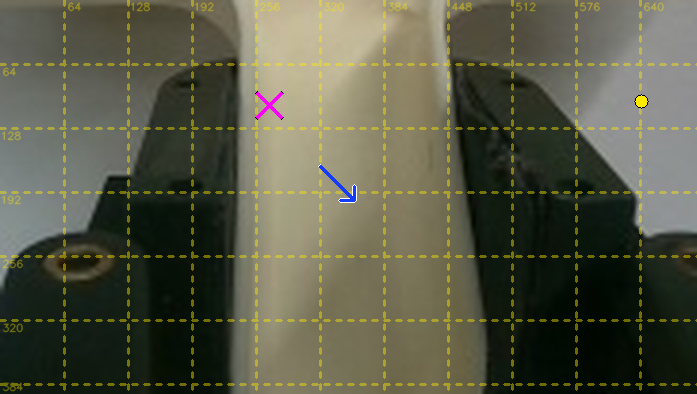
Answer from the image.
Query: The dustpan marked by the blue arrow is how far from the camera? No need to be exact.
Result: 96 millimetres
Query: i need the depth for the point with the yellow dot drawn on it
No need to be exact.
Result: 176 millimetres
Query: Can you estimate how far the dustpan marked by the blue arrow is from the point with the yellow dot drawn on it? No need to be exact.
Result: 102 millimetres
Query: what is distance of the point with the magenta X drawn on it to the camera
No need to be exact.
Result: 100 millimetres
